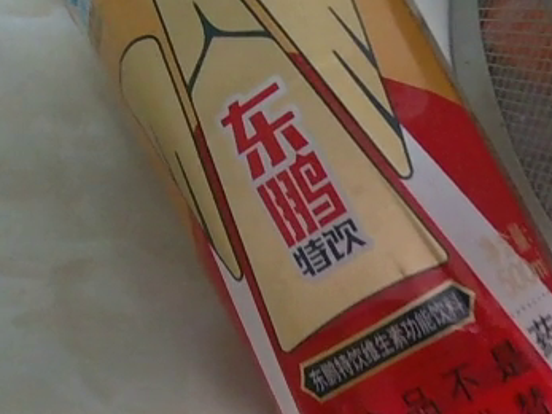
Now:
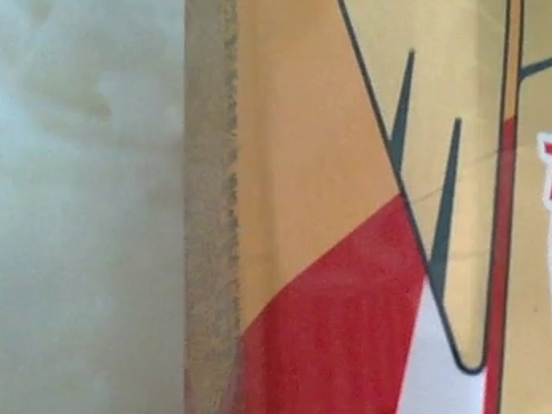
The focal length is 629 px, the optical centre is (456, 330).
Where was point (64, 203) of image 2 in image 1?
out of view
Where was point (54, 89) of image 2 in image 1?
out of view
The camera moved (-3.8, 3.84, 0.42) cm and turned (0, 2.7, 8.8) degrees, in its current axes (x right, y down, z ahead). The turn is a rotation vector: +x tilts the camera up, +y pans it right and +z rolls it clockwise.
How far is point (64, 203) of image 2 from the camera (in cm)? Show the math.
Match in image 1: out of view, so can't triangulate
Depth by eye ≈ 11.2 cm
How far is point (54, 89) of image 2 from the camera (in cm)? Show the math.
Match in image 1: out of view, so can't triangulate
Depth by eye ≈ 11.5 cm
